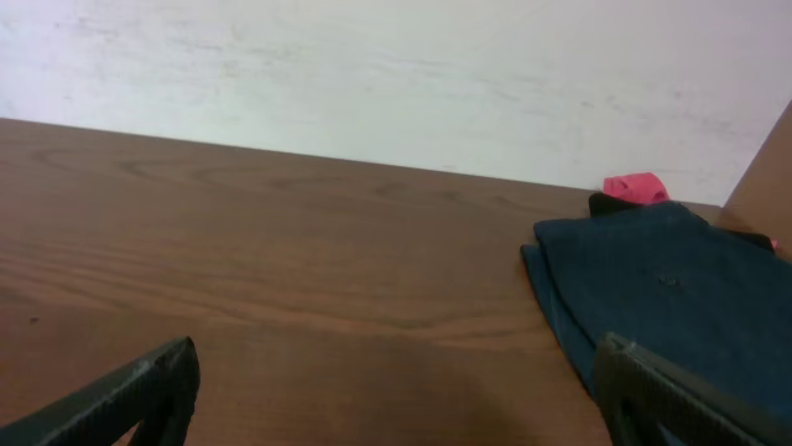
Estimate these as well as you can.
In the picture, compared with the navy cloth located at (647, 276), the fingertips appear lower.
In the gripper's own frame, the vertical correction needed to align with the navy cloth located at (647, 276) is 13.4 centimetres down.
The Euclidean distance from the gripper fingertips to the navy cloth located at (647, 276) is 37.5 centimetres.
